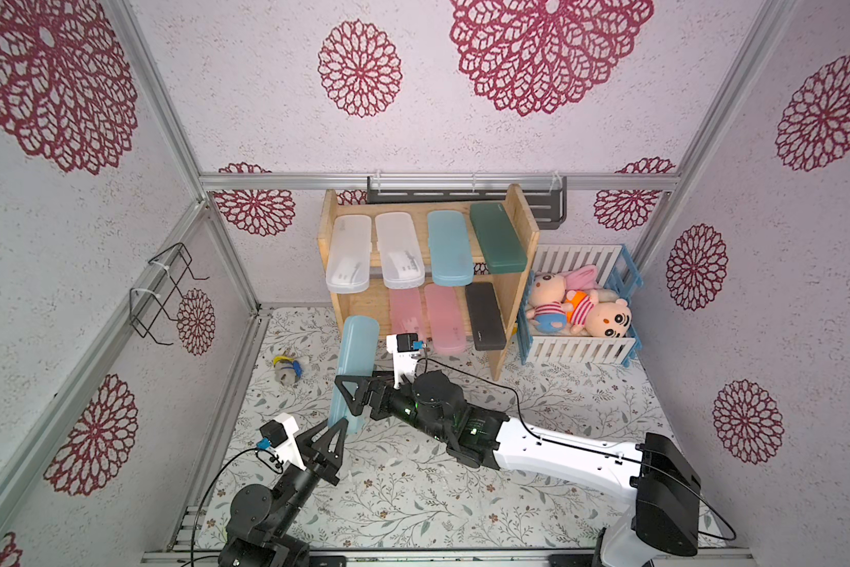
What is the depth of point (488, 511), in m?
0.84
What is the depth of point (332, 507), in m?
0.85
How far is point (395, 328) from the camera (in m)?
0.88
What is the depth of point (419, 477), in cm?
89.1
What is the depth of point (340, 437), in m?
0.67
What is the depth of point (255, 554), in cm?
55.9
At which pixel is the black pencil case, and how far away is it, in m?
(487, 322), 0.896 m
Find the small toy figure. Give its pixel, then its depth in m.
(287, 371), 1.018 m
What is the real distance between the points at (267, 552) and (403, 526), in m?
0.33
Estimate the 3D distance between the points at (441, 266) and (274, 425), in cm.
38.1
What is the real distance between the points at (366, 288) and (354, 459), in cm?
45.5
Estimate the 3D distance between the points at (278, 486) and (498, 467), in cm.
35.1
